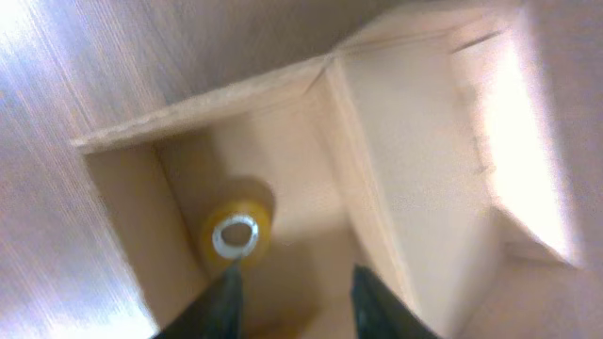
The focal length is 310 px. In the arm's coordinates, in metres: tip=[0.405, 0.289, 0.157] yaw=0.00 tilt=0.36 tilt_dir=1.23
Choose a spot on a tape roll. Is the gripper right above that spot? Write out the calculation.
Tape roll: at (239, 213)
Going straight down, the gripper lands at: (275, 191)
Offset right in the image: about -0.029 m
Offset up in the image: about -0.017 m
Image right, in the arm's axes = (cos(yaw), sin(yaw)) = (cos(0.00), sin(0.00)) = (1.000, 0.000)
Image up, in the arm's axes = (-sin(yaw), cos(yaw)) = (0.000, 1.000)
Move = offset right * image right + offset up * image up = -0.029 * (1.000, 0.000) + (-0.017) * (0.000, 1.000) = (-0.029, -0.017) m
New position = tip + move = (0.405, 0.289) + (-0.029, -0.017) = (0.376, 0.272) m
Distance to move = sqrt((-0.029)^2 + (-0.017)^2) = 0.034 m
Lined up (within 0.02 m)? 0.034 >= 0.02, so no
